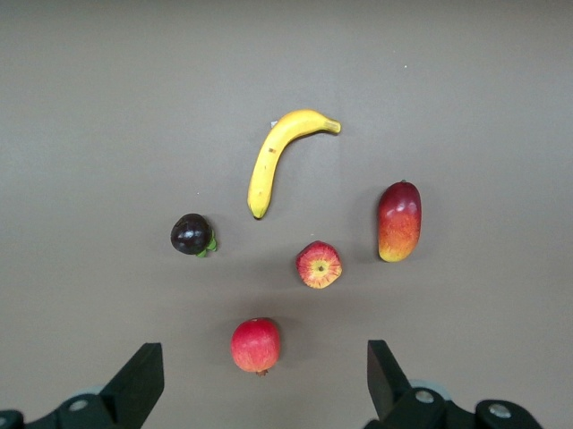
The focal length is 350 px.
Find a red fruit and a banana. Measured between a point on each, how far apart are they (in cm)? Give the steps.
Red fruit: pixel (255, 341), depth ≈ 50.9 cm
Banana: pixel (301, 122), depth ≈ 50.5 cm
Difference across the image ≈ 32.8 cm
Depth difference = 50.9 - 50.5 = 0.4 cm
Straight-line distance = √(difference across the image² + depth difference²) = √(32.8² + 0.4²) = 32.8 cm
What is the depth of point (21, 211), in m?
0.559
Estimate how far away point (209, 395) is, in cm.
58.5
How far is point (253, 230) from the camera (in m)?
0.556
